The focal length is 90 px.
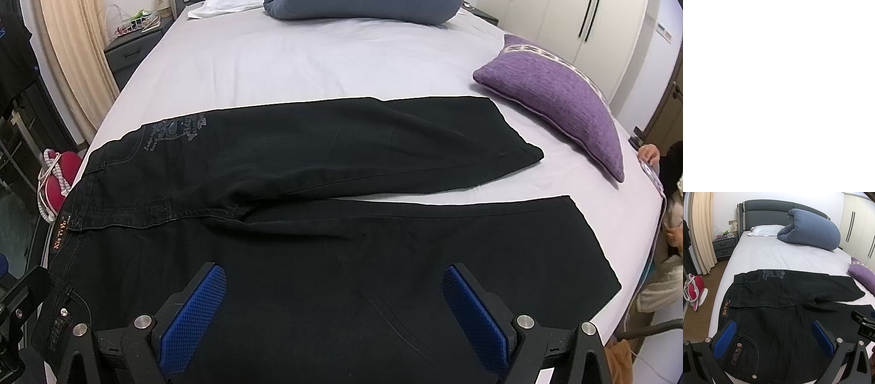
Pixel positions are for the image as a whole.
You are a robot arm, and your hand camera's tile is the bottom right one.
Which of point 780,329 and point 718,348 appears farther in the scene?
point 780,329

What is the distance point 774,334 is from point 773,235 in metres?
1.255

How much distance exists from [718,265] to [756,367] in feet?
5.489

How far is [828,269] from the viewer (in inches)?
20.86

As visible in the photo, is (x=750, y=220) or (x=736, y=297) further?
(x=750, y=220)

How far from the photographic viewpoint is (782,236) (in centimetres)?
86.4

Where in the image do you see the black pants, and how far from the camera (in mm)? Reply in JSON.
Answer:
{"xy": [788, 298], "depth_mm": 275}

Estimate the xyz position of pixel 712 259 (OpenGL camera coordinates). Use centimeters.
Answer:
(-110.5, 50.1, -118.3)

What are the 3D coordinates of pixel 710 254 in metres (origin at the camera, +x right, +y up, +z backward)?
(-1.096, 0.572, -1.105)

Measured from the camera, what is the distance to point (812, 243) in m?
0.802

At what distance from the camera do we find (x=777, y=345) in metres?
0.168

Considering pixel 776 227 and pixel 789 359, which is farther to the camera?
pixel 776 227

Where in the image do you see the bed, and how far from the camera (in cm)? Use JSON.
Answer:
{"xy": [773, 255], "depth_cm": 56.8}

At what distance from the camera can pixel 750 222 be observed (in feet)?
4.068

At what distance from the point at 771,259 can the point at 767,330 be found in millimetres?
422

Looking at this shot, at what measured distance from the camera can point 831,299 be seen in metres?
0.299

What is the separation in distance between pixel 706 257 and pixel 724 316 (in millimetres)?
1397

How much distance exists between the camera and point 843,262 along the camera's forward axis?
2.356 feet

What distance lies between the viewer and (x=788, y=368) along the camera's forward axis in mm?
135
